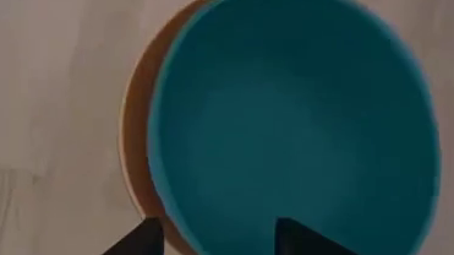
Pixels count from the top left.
What lateral correction lines the TCP up with the teal bowl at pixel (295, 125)?
Laterally, the teal bowl lies away from the gripper tips by 5.3 centimeters right.
distance from camera to the teal bowl?
From where the picture was taken, the teal bowl is about 23.5 centimeters away.
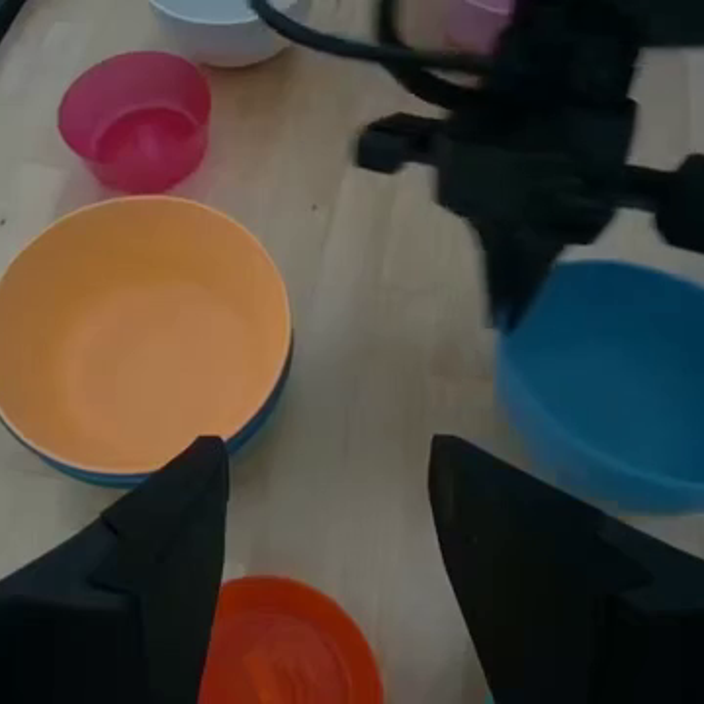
What lateral correction lines the TCP up with the orange bowl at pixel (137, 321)?
Laterally, the orange bowl lies away from the gripper tips by 9.9 centimeters left.
distance from camera to the orange bowl?
From where the picture was taken, the orange bowl is about 39.9 centimeters away.
